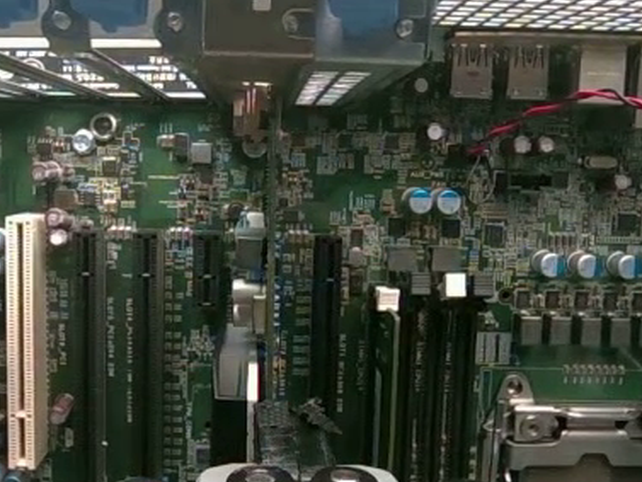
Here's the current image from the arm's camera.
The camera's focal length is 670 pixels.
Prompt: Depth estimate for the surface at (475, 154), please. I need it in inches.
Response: The depth is 9.0 in.

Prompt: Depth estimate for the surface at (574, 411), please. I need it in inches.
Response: The depth is 9.6 in.

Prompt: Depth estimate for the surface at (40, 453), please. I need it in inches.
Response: The depth is 8.8 in.

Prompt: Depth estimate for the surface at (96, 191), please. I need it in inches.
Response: The depth is 8.8 in.

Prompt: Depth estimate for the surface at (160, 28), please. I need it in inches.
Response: The depth is 4.6 in.

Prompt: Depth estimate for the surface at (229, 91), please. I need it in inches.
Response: The depth is 6.8 in.

